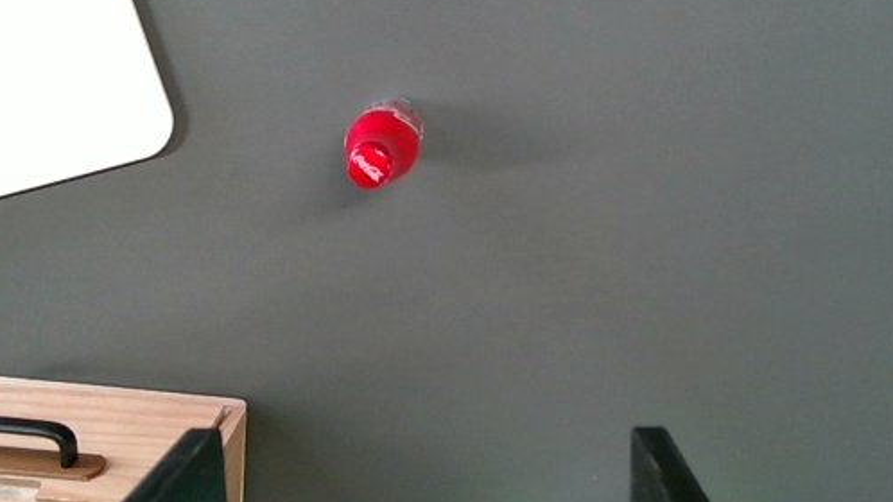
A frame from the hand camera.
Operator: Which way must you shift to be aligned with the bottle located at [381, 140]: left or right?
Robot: Left
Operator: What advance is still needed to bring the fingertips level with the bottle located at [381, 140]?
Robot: Roughly 0.309 m
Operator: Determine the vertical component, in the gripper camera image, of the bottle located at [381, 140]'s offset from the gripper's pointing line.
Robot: 0.056 m up
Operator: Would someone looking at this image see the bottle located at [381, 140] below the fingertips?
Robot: No
